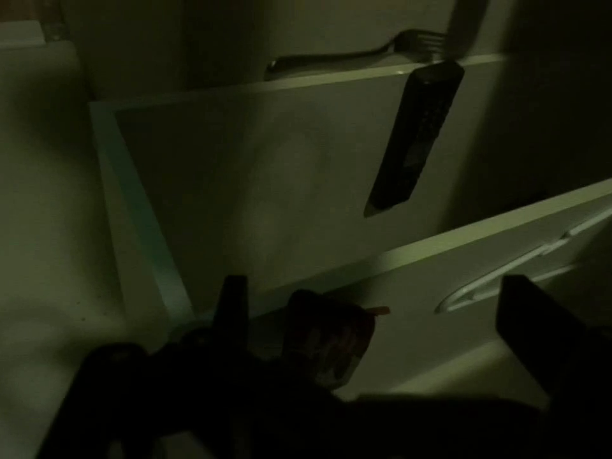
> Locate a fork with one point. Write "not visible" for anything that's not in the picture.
x=332, y=61
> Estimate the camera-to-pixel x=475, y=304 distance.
about 0.469 m
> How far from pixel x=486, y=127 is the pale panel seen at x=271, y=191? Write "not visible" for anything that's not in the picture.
about 0.285 m
